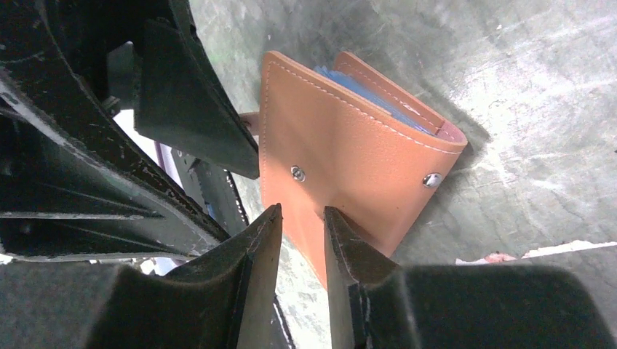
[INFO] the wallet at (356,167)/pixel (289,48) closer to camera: the wallet at (356,167)
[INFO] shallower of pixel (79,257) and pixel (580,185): pixel (580,185)
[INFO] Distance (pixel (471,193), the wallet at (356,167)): 0.042 m
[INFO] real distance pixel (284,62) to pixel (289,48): 0.061 m
